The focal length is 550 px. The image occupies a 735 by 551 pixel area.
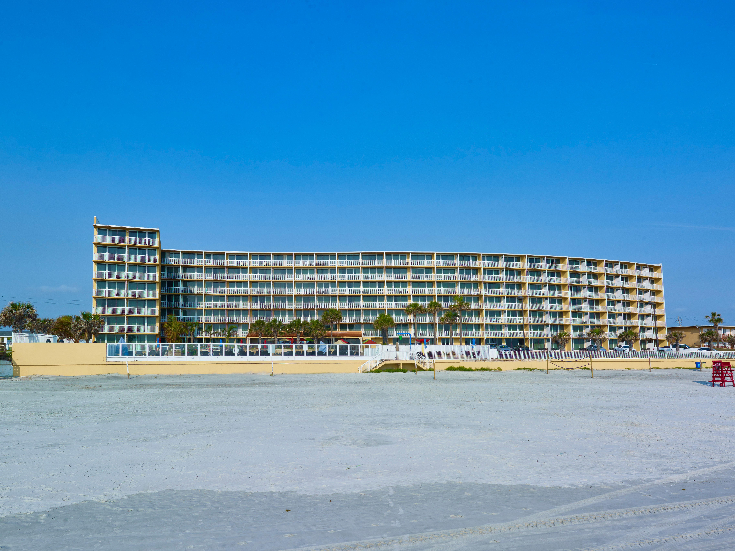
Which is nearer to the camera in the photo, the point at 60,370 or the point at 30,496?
the point at 30,496

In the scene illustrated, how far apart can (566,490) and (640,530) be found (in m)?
1.63

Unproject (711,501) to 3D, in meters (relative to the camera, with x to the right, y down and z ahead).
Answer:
(4.58, 3.01, 7.34)

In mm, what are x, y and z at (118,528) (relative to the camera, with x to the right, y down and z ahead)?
(-2853, 2900, 6320)

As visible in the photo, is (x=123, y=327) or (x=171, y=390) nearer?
(x=171, y=390)

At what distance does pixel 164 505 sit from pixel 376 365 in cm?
4111

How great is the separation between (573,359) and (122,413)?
44.4m

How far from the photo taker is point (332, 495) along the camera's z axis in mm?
7648

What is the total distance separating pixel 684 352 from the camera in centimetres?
5662

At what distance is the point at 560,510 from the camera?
696 cm

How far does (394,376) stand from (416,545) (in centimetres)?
3469

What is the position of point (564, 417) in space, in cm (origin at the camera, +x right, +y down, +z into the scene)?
(554, 400, 1549)

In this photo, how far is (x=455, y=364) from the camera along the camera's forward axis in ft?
161

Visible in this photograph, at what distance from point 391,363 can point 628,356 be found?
2444 centimetres

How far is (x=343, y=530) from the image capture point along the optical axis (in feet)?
20.5

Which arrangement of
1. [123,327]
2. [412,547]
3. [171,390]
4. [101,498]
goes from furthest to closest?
[123,327], [171,390], [101,498], [412,547]

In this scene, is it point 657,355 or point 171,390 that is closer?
point 171,390

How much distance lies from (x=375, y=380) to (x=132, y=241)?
52.2m

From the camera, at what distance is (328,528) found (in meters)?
6.34

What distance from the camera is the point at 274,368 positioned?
45.5m

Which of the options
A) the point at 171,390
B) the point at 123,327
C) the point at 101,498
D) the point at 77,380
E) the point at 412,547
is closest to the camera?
the point at 412,547

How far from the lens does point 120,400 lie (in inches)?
848

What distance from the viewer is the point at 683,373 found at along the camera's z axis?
46.3 m
